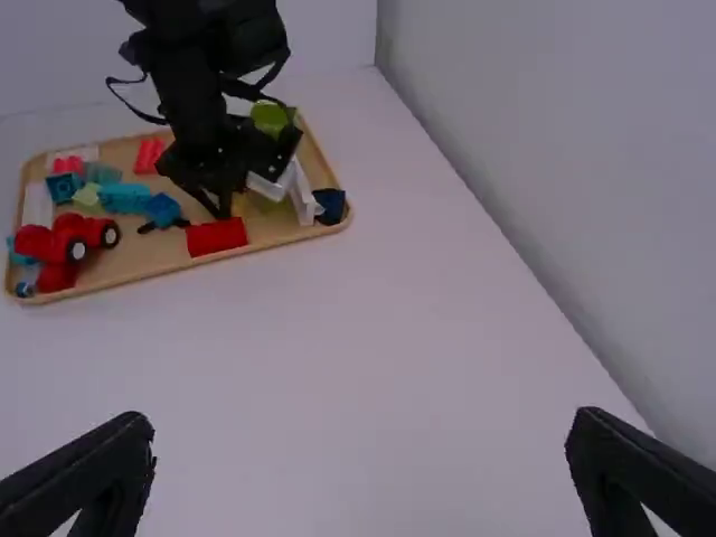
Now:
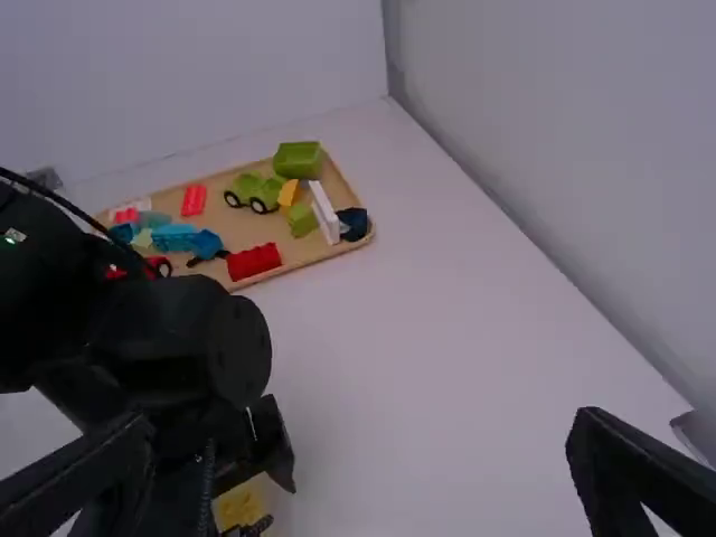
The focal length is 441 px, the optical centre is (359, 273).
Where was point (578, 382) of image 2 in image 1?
[550, 402]
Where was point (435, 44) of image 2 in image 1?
[434, 18]
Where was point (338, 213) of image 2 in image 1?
[314, 192]
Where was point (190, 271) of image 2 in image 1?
[141, 239]
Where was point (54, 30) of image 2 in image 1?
out of view
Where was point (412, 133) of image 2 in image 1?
[396, 111]
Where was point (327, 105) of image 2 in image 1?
[307, 67]
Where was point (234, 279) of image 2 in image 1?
[192, 254]
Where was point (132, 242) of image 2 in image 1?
[74, 197]
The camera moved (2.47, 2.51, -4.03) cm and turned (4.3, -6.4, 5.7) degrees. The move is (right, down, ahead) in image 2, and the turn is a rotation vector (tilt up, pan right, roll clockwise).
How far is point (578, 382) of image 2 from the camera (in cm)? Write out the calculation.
Same point in image 1: (550, 402)
Lens distortion: small
Without the rotation = (550, 402) rotated by (-4.3, 6.4, -5.7) degrees = (632, 424)
Shift in x = 632 - 578 = 54 px
Pixels from centre = 632 - 359 = 273 px
Depth = (focal length * move right - pixels from centre * move ahead) / shift = (441 * 2.47 - 273 * (-4.03)) / 54 = (1089.27 - (-1100.19)) / 54 = 2189.46 / 54 = 40.5 cm
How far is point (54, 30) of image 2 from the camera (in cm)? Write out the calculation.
Same point in image 1: out of view, so can't triangulate
Depth by eye: about 63.5 cm
